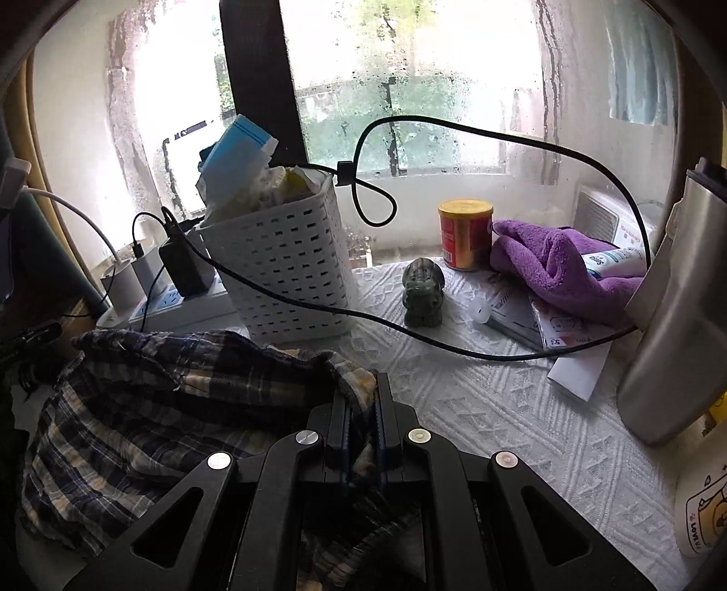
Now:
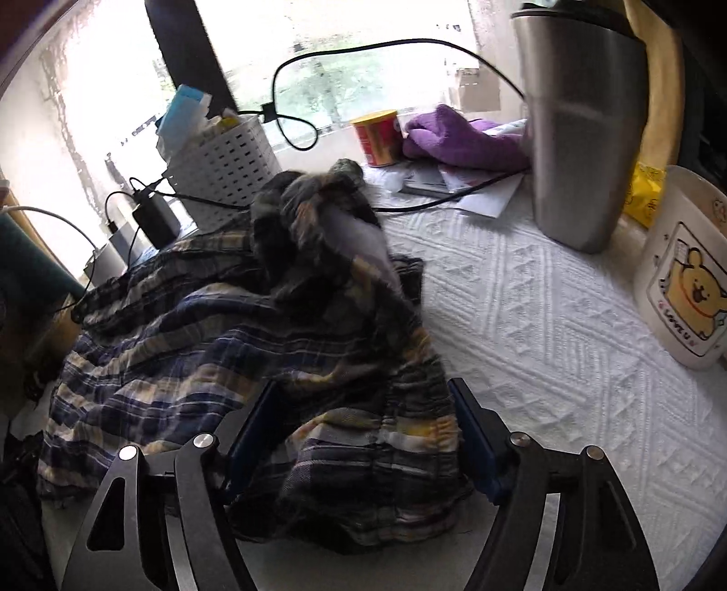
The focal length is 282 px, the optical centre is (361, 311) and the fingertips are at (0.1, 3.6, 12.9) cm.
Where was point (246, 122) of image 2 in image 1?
[320, 193]
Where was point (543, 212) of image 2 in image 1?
[629, 394]
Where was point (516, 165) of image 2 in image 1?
[616, 323]
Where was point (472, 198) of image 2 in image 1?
[565, 364]
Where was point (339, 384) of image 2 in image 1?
out of view
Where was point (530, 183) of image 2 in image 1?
[627, 352]
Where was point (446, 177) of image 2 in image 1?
[539, 319]
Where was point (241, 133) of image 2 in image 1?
[310, 208]
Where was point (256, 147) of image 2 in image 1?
[327, 230]
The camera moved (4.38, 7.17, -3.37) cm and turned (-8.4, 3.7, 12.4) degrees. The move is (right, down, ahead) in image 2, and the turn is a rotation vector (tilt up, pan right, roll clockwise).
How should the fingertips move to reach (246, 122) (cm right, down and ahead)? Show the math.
Match in image 1: (320, 193)
Lens distortion: too large to triangulate
Depth by eye ≈ 18.5 cm
Right of the camera ≈ -9.8 cm
Down from the camera ≈ -16.1 cm
Offset = (right, down, depth) - fingertips = (-9.8, -16.1, 18.5) - (0.1, 3.6, 12.9) = (-9.9, -19.7, 5.6) cm
Would closing now pinch that exact spot? no
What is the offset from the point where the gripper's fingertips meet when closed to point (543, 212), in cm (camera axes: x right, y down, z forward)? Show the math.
Match in image 1: (629, 394)
Lens distortion: too large to triangulate
Depth by eye ≈ 15.4 cm
Right of the camera ≈ 12.5 cm
Down from the camera ≈ -6.8 cm
Offset = (right, down, depth) - fingertips = (12.5, -6.8, 15.4) - (0.1, 3.6, 12.9) = (12.4, -10.4, 2.5) cm
Would closing now pinch that exact spot? no
